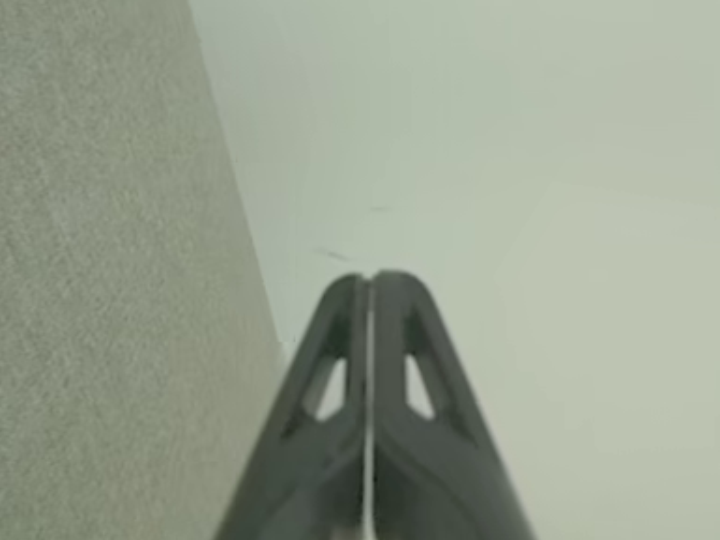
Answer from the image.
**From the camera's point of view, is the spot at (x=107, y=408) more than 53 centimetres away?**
no

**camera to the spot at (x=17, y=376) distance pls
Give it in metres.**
roughly 0.230 metres

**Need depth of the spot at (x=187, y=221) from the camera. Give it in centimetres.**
roughly 37.6 centimetres

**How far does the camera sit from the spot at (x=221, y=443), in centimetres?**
roughly 37.6 centimetres

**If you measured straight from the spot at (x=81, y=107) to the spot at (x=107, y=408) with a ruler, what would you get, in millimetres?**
roughly 96 millimetres

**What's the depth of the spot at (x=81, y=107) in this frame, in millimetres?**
roughly 287 millimetres

